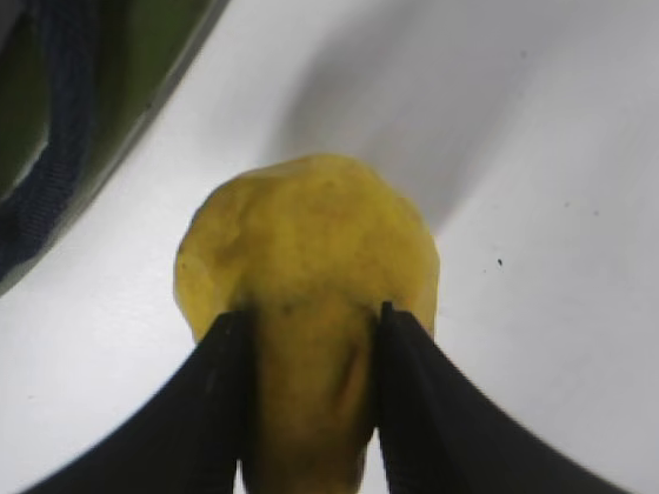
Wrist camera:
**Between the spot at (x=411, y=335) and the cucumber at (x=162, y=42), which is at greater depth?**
The cucumber at (x=162, y=42) is the farther one.

